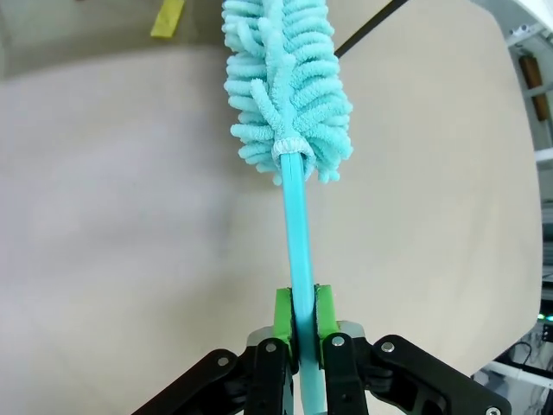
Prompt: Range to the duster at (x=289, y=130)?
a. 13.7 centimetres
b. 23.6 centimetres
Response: a. 13.7 centimetres

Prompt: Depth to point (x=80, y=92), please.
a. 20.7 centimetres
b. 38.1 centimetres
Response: a. 20.7 centimetres

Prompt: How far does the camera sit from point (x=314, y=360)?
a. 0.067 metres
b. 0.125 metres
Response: b. 0.125 metres

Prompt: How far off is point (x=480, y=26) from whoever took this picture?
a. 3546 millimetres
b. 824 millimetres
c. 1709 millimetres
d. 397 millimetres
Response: d. 397 millimetres

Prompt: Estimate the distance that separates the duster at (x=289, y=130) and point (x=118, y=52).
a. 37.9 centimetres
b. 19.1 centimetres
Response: b. 19.1 centimetres

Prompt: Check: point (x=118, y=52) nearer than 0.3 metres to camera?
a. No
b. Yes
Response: b. Yes

